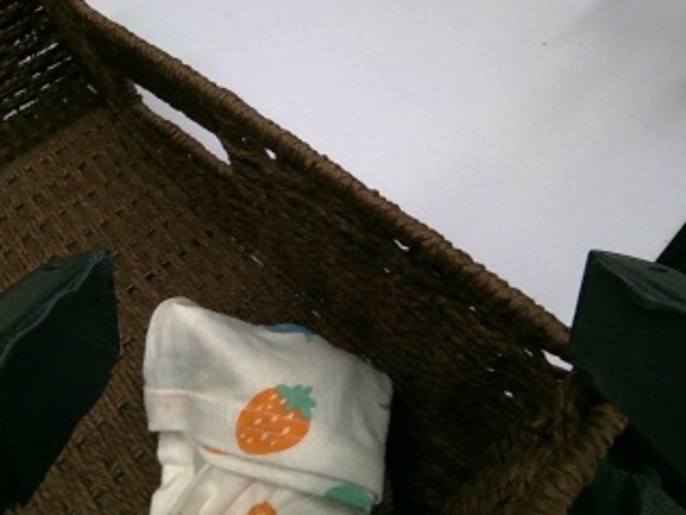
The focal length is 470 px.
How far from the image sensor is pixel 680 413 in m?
0.071

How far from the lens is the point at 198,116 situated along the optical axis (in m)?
0.177

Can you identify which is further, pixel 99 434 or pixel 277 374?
pixel 99 434

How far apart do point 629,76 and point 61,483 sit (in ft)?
1.371

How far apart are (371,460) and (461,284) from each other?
0.237 ft

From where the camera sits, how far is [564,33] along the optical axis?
359 mm

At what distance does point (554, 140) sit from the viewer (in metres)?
0.304

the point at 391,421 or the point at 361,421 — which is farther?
the point at 391,421

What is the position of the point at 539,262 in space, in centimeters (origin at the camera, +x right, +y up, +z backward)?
(10.5, -0.3, -25.9)

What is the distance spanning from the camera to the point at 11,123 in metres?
0.318

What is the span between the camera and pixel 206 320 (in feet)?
0.605

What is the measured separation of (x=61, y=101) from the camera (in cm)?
32.9

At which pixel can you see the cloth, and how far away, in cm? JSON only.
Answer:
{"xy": [269, 419], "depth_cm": 15.9}

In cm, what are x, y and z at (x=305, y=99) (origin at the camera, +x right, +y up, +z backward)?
(-2.7, 11.0, -32.5)

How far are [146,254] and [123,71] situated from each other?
10.2cm

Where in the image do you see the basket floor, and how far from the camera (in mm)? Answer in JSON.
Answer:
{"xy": [16, 215], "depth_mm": 276}

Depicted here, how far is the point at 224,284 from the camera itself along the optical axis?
0.251 meters

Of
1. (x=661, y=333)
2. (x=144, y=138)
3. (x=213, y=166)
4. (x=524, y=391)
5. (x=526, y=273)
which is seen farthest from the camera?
(x=144, y=138)

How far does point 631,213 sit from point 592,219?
0.075 ft
